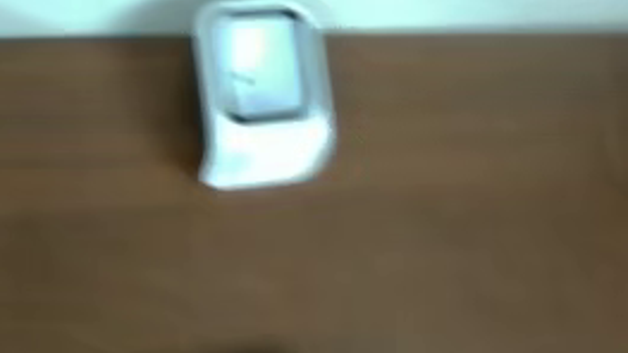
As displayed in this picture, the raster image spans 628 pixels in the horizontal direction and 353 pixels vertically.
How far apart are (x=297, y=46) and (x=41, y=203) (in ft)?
0.724

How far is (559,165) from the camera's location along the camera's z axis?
0.731 m

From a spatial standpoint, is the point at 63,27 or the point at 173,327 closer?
the point at 173,327

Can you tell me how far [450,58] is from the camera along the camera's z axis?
2.423 feet

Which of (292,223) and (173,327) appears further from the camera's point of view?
(292,223)

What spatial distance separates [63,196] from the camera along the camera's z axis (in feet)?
1.801

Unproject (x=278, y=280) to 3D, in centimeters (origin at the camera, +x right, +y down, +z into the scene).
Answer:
(-2.8, 7.7, 58.7)

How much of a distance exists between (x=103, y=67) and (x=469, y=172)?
318 mm

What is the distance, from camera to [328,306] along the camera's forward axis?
0.593 metres

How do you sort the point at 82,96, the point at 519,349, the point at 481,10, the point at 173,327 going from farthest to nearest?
the point at 481,10
the point at 519,349
the point at 82,96
the point at 173,327

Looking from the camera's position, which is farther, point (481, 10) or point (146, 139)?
point (481, 10)

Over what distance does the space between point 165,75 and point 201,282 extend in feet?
0.575

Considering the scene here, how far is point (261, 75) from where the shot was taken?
1.857ft

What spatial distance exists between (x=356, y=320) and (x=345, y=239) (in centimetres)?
6.3

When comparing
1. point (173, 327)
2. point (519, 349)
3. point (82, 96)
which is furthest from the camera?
point (519, 349)

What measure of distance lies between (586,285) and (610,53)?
248mm

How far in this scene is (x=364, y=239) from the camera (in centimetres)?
62.9

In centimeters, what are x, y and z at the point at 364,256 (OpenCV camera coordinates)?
(3.5, 6.1, 62.2)

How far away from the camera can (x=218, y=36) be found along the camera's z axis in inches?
21.80

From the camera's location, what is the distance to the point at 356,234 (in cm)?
62.8

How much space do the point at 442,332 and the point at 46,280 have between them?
29.9 cm

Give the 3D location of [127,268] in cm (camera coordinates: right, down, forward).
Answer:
(-13.3, 6.6, 54.6)

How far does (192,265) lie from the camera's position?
1.856ft
